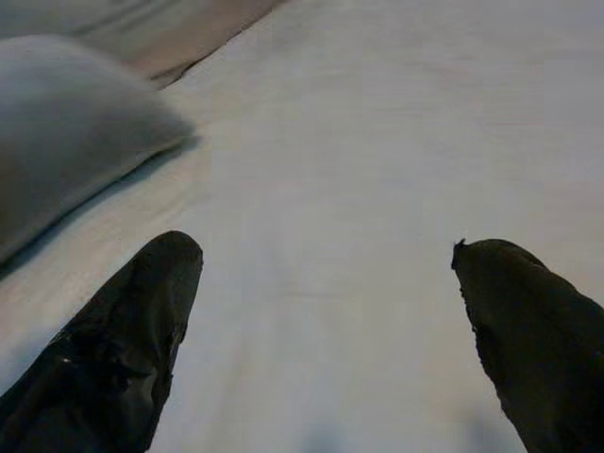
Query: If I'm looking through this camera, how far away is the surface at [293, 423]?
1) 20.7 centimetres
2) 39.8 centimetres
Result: 1) 20.7 centimetres
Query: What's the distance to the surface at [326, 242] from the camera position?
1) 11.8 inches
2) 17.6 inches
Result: 1) 11.8 inches
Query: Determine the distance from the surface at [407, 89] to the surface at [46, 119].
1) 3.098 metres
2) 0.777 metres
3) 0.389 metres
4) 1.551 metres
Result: 3) 0.389 metres
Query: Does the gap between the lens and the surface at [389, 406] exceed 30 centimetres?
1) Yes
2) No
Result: 2) No
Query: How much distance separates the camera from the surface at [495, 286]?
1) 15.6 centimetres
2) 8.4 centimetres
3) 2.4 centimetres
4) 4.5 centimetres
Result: 2) 8.4 centimetres
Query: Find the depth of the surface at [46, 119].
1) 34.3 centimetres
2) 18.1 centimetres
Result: 1) 34.3 centimetres
